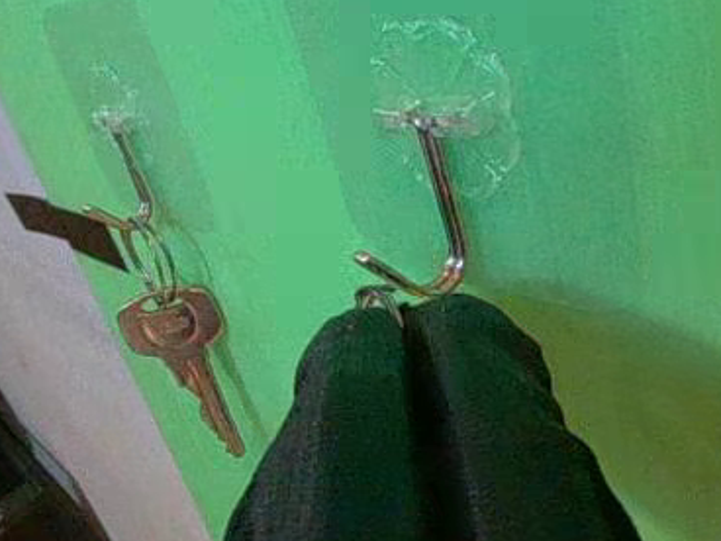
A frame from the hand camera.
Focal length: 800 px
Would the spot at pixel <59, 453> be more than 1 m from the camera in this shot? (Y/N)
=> N
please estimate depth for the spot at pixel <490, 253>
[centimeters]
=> 10.9 cm or so.
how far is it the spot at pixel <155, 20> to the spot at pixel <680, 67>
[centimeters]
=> 10.1 cm
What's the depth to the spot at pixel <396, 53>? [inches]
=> It's about 4.1 in away.
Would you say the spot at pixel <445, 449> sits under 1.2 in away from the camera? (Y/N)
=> N
